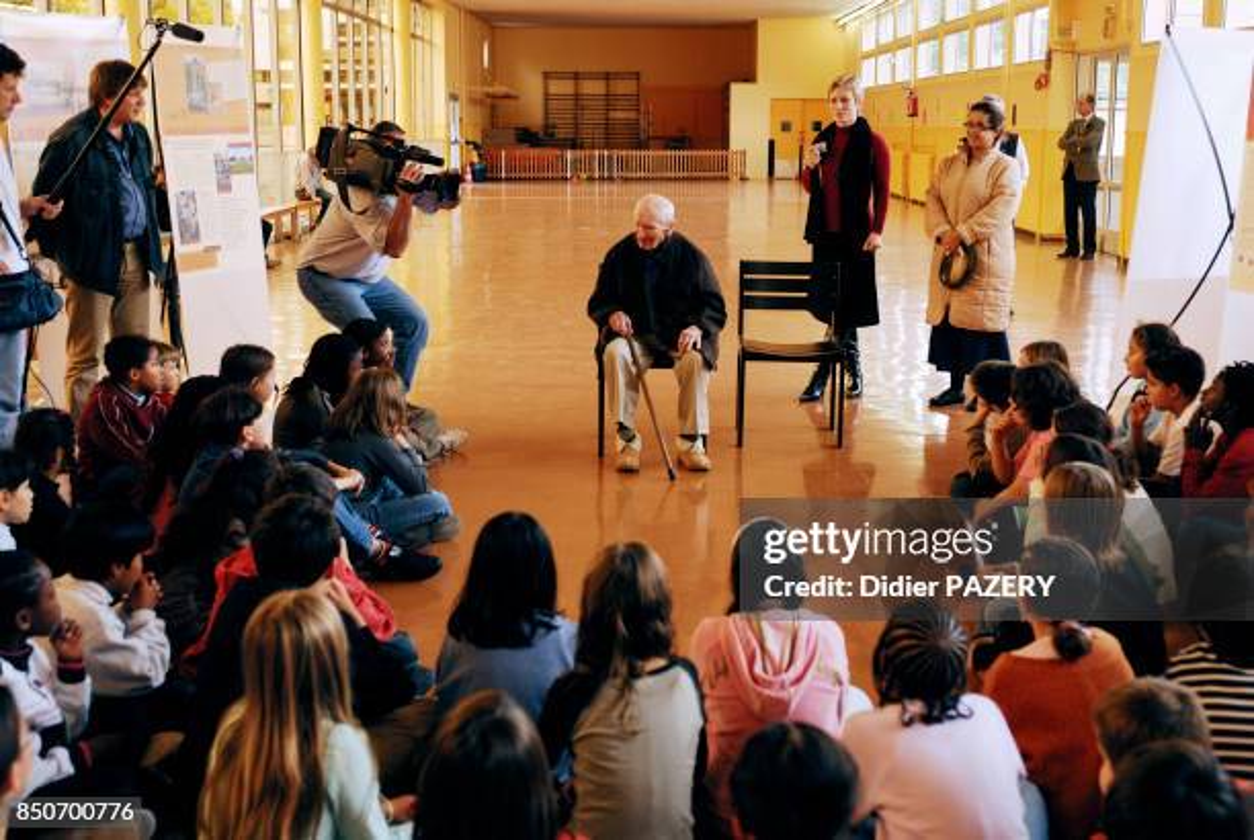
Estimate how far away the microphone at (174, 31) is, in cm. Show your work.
Edges: (149, 26), (203, 31)
Physical size parallel to the image plane ≈ 22.7 cm
Apparent size = sqrt((203 - 149)^2 + (31 - 26)^2) = 54 px
Focal length ≈ 1320 px
Depth = focal length * physical size / apparent size = 1320 * 22.7 / 54 = 554.9 cm
